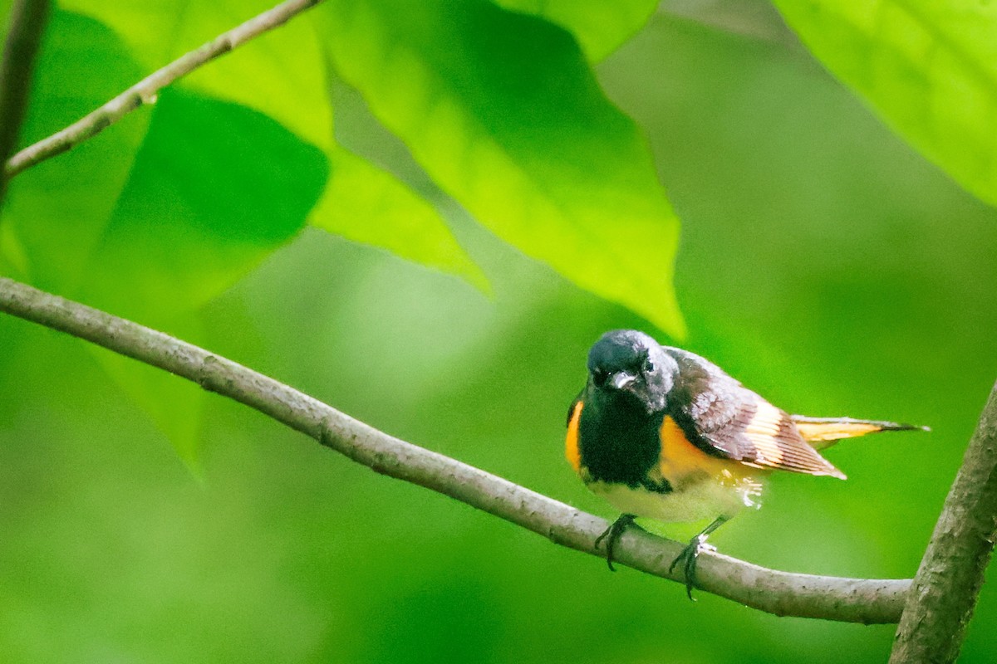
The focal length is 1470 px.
the camera and the small bird at x=685, y=440 less than 0.2 meters apart? Format: JSON
Answer:
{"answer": false}
How far does the spot at x=493, y=5 lie from the point of view of this shot (metres)? Round it. Format: JSON
Answer:
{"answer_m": 0.27}
How far does the spot at x=689, y=433 lie from the point of view of this shot (metres)? Round it. Format: JSON
Answer:
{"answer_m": 0.36}
Estimate how far from the lens the spot at x=459, y=165 is. [metres] Round it. Format: JSON
Answer:
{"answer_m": 0.26}
